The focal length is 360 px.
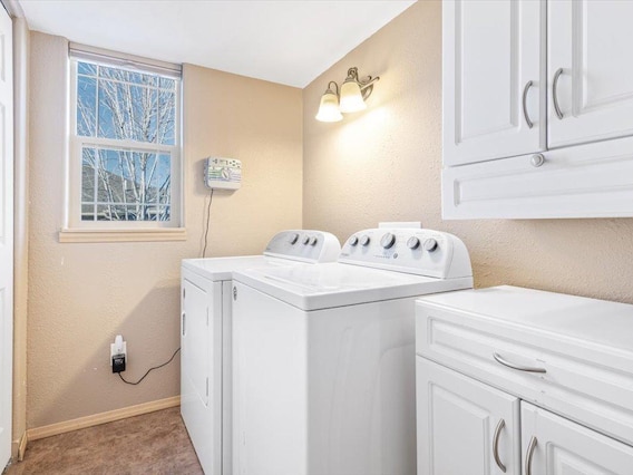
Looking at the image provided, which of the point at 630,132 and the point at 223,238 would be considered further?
the point at 223,238

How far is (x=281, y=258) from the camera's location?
83.5 inches

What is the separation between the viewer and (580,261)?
1.14m

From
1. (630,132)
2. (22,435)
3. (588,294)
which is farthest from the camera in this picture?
(22,435)

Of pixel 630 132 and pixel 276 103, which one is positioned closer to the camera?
pixel 630 132

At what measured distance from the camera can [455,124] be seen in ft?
3.78

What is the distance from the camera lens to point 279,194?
2.70m

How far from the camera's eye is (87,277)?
85.0 inches

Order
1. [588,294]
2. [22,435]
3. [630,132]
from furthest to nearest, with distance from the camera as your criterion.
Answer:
[22,435]
[588,294]
[630,132]

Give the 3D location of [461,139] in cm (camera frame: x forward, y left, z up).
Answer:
(113, -47, 31)

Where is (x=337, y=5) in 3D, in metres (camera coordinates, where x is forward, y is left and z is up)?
(1.76, -0.10, 1.15)

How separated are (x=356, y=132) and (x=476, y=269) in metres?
1.12

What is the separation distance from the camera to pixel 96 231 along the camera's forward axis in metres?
2.16

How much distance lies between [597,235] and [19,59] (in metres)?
2.61

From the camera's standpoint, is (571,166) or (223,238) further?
(223,238)

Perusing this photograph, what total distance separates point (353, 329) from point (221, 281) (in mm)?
720

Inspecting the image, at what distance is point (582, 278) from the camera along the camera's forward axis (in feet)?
3.74

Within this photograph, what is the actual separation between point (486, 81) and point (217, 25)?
152cm

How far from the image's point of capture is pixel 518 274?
52.4 inches

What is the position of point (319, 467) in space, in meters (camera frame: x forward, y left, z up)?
(1.02, -0.01, -0.66)

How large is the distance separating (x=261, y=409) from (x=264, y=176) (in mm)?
1735

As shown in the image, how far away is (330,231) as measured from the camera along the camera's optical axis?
7.99ft

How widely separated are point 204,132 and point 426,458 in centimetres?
222
